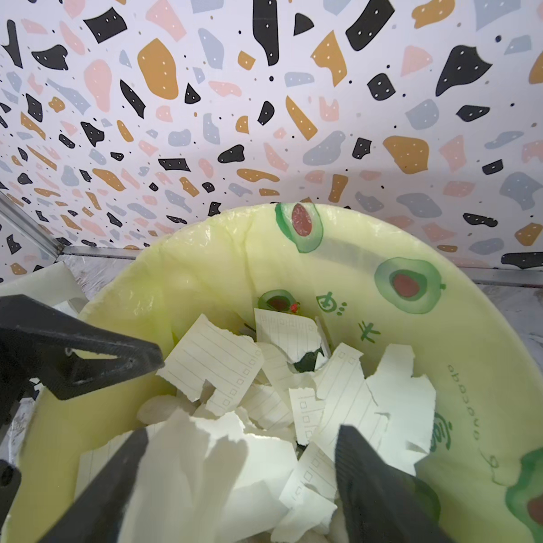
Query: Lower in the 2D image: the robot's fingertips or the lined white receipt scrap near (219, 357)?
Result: the robot's fingertips
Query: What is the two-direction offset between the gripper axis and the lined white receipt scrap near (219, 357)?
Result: 2.3cm left; 8.8cm down
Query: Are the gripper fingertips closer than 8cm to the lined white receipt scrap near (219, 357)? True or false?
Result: false
